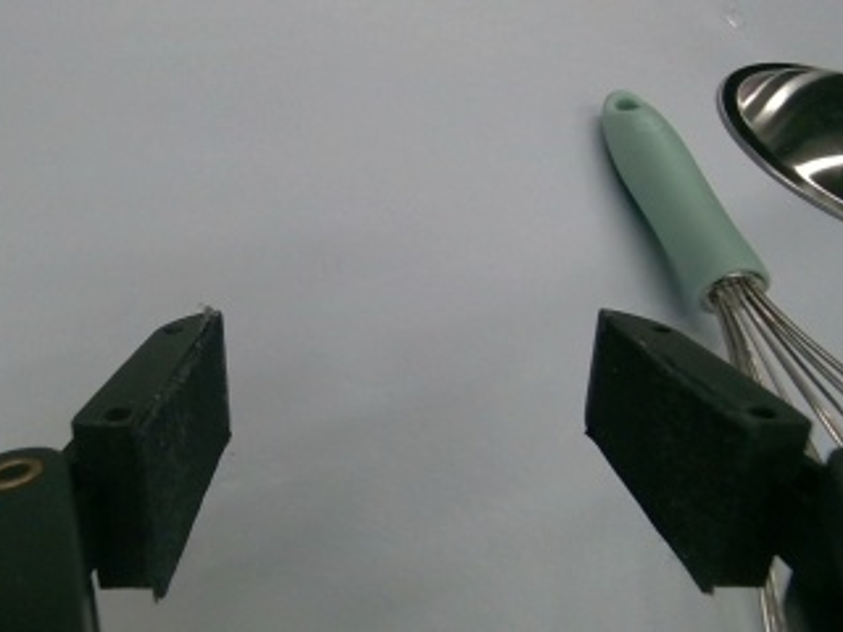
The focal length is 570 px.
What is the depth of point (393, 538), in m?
0.136
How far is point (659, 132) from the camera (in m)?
0.221
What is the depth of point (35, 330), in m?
0.157
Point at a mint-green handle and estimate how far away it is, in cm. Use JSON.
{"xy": [709, 251], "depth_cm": 17.8}
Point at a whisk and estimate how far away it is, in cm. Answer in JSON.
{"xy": [778, 356], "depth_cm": 15.8}
